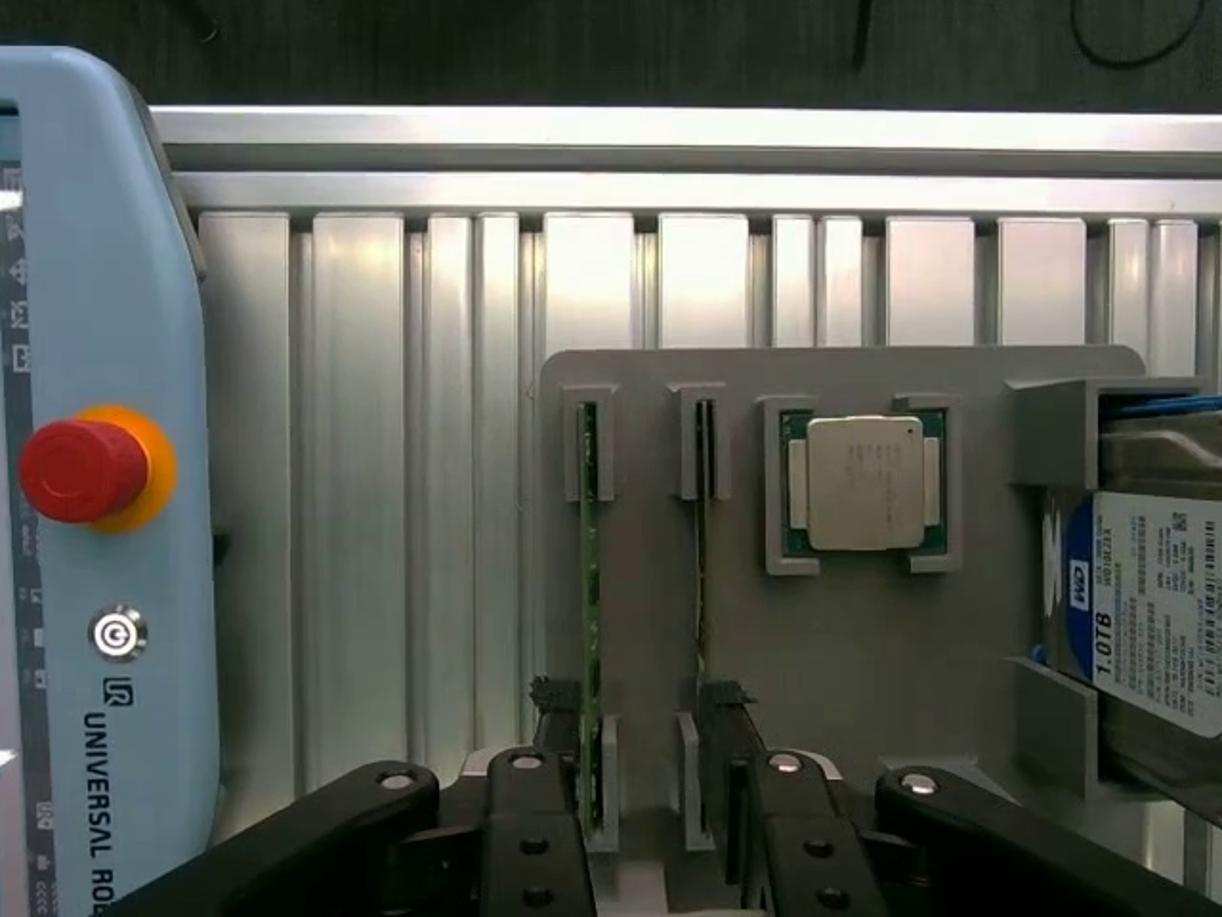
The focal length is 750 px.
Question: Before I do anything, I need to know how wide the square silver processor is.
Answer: ~3.8 centimetres.

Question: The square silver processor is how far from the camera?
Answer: ~24.1 centimetres.

